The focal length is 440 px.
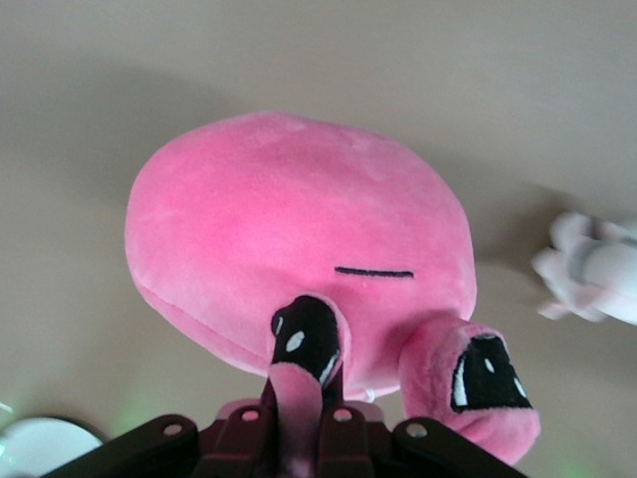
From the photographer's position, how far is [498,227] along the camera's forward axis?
561 millimetres

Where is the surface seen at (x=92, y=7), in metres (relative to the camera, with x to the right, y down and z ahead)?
(-0.225, -0.231, 0.441)

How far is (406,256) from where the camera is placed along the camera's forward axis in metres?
0.180

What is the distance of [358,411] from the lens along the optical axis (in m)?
0.122

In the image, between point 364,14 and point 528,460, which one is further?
point 528,460

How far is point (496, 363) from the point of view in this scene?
0.158m

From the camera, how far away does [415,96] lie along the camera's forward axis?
1.608 ft

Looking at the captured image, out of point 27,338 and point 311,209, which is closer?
point 311,209

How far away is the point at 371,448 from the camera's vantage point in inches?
4.35

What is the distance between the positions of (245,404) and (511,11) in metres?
0.496

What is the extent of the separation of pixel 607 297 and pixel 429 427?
43.9 centimetres

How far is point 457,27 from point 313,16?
0.156 metres

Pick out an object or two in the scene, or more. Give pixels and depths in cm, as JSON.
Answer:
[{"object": "pink toy", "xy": [297, 228], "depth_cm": 17.5}, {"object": "pale plush", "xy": [620, 274], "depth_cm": 44.1}]

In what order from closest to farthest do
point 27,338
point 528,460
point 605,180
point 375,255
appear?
point 375,255 < point 605,180 < point 27,338 < point 528,460

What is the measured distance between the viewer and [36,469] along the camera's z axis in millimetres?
596

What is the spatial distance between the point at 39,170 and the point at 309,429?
51.0 cm

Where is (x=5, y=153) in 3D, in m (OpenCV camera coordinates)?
(-0.345, -0.095, 0.493)

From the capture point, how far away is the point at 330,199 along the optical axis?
0.588ft
